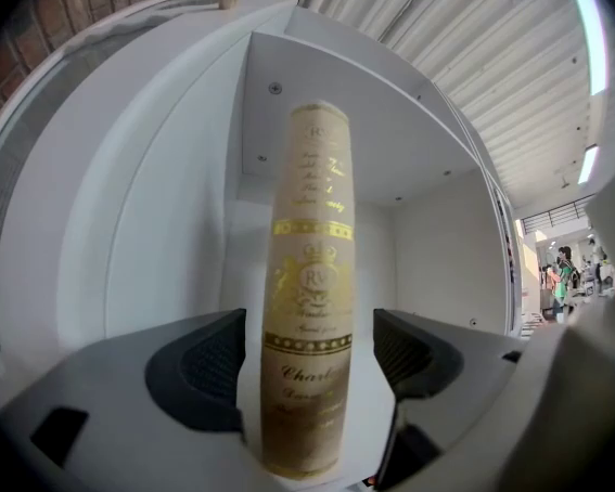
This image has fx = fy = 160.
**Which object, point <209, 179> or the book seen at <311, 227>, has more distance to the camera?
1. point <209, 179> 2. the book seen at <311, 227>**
1

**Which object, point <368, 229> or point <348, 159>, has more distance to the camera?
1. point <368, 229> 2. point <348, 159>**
1

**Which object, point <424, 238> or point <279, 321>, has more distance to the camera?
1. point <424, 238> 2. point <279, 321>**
1

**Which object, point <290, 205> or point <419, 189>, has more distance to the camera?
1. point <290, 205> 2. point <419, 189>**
2

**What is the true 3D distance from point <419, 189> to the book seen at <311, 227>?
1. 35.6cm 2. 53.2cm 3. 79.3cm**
1

